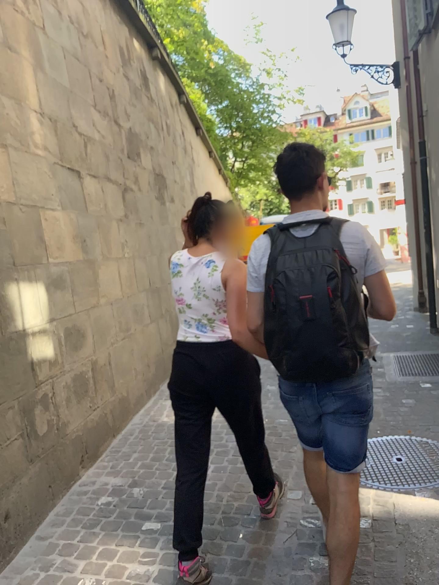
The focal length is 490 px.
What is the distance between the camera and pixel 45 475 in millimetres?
2756

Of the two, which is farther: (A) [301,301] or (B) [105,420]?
(B) [105,420]

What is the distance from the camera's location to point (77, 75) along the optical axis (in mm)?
4000

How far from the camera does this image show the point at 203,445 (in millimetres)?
2131

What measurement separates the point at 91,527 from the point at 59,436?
61cm

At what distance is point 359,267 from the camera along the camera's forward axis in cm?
171

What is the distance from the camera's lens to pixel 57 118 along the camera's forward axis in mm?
3459

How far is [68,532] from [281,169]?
210 cm

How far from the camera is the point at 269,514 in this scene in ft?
8.23

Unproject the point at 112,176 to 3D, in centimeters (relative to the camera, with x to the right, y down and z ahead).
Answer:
(-98, -104, 445)

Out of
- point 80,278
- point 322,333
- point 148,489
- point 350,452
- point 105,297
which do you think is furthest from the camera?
point 105,297

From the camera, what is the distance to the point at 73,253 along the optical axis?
3408 mm

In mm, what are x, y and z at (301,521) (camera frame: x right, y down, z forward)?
(413, 1168, 2496)

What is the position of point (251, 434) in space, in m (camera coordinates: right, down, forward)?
(0.14, 0.66, 2.26)

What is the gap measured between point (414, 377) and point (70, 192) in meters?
3.37

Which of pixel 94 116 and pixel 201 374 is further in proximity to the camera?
pixel 94 116

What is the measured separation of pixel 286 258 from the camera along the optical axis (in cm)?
164

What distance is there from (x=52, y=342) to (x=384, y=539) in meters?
2.09

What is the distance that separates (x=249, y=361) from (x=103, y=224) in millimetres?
2399

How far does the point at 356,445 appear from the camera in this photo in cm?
176

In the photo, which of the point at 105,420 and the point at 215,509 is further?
the point at 105,420

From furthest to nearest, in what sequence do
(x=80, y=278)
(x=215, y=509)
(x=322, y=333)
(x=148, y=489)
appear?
(x=80, y=278) > (x=148, y=489) > (x=215, y=509) > (x=322, y=333)

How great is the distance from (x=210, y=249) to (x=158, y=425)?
2.27 metres
